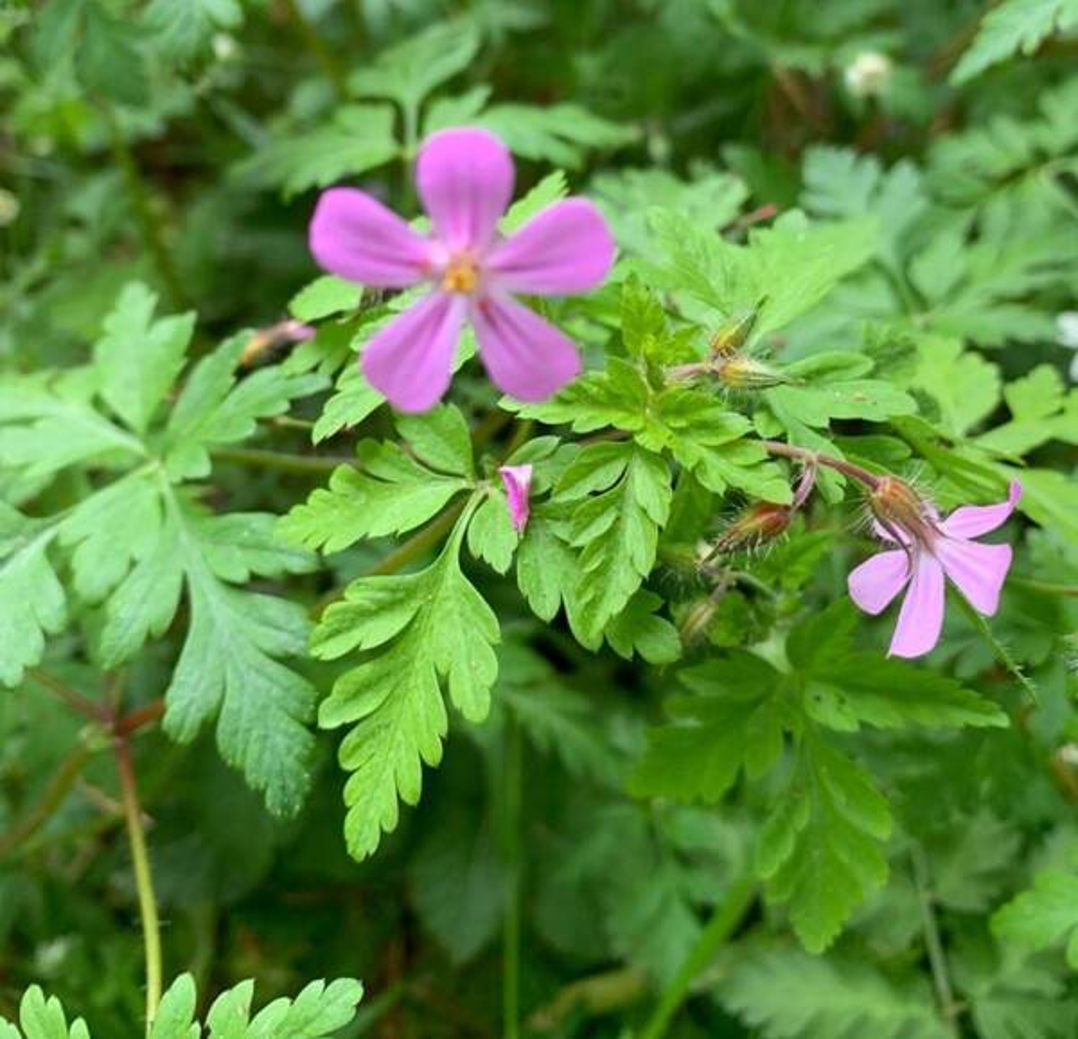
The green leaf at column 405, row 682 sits 134 millimeters from the camera.
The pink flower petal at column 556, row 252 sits 115 millimeters from the camera.
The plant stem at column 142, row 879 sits 151 millimeters from the camera.
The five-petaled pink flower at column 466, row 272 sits 118 millimeters from the camera.
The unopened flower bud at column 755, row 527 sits 130 millimeters from the camera.
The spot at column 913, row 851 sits 170 millimeters from the camera.
